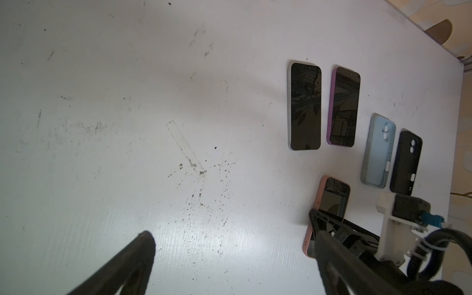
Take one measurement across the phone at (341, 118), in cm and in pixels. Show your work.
True span: about 14.7 cm
Edge pixels: (339, 145), (347, 69)
Span in the image = sqrt((347 - 339)^2 + (145 - 69)^2) = 76 px
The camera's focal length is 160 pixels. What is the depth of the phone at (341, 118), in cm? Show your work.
Depth = focal length * true span / span in the image = 160 * 14.7 / 76 = 30.9 cm
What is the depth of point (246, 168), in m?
0.273
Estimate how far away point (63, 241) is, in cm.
19.5
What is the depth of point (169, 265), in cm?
23.5
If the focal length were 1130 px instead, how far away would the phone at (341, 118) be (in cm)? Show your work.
Depth = focal length * true span / span in the image = 1130 * 14.7 / 76 = 218.6 cm
